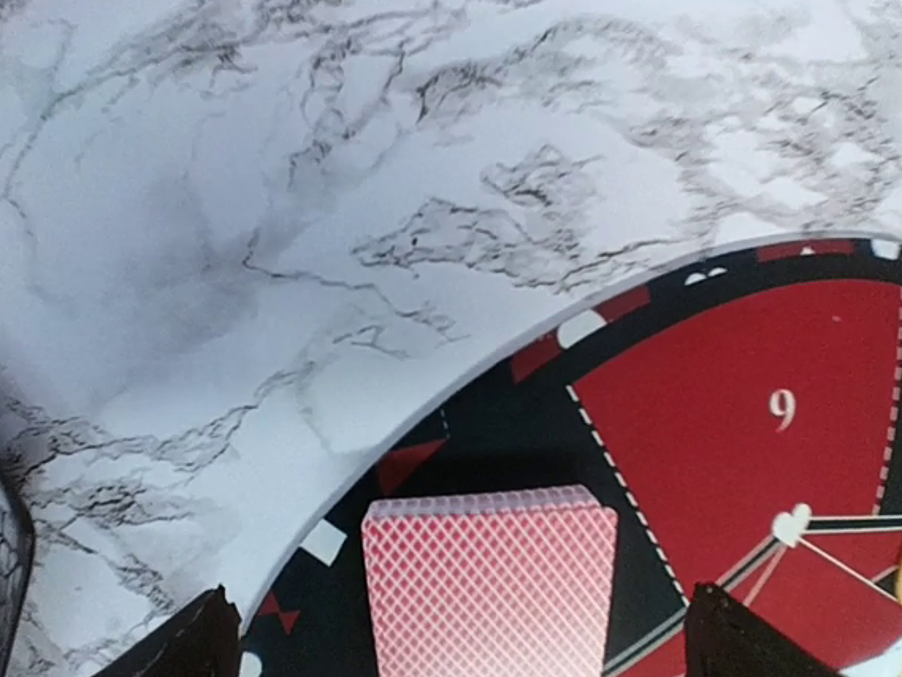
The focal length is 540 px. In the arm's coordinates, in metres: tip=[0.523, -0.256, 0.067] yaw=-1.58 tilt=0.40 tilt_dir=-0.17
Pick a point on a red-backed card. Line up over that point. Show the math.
Red-backed card: pixel (489, 585)
Where the gripper would land: (450, 547)
Gap right in the picture ~ 0.010 m
Gap up in the picture ~ -0.012 m
Picture right, in the arm's axes = (cos(yaw), sin(yaw)) = (cos(-1.58), sin(-1.58)) = (-0.009, -1.000)
Picture up, in the arm's axes = (-sin(yaw), cos(yaw)) = (1.000, -0.009)
Move = gap right * picture right + gap up * picture up = 0.010 * (-0.009, -1.000) + (-0.012) * (1.000, -0.009) = (-0.012, -0.010) m
Goal = tip + move = (0.523, -0.256) + (-0.012, -0.010) = (0.511, -0.266) m
Distance to move = sqrt((-0.012)**2 + (-0.010)**2) = 0.016 m
Lined up to begin with (within 0.02 m)? 0.016 < 0.02, so yes
